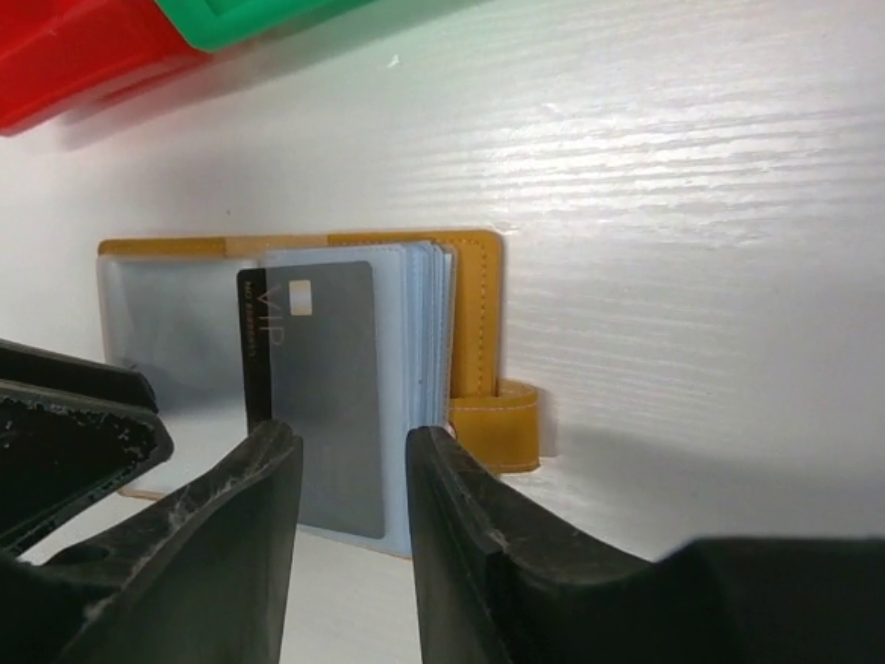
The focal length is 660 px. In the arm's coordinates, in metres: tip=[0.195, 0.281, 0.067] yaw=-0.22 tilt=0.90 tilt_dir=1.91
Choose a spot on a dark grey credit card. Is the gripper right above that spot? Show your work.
Dark grey credit card: at (306, 303)
Spot straight below the gripper: (450, 403)
Gap right in the image ~ -0.049 m
Gap up in the image ~ 0.028 m
Image right, in the arm's axes = (cos(yaw), sin(yaw)) = (cos(-0.22), sin(-0.22)) = (0.976, -0.218)
Image up, in the arm's axes = (-sin(yaw), cos(yaw)) = (0.218, 0.976)
Move = gap right * image right + gap up * image up = -0.049 * (0.976, -0.218) + 0.028 * (0.218, 0.976) = (-0.042, 0.038) m
Target = tip + move = (0.195, 0.281) + (-0.042, 0.038) = (0.153, 0.319) m
Length of the move = sqrt((-0.042)**2 + 0.038**2) = 0.057 m
Lined up (within 0.02 m)? 0.057 >= 0.02, so no
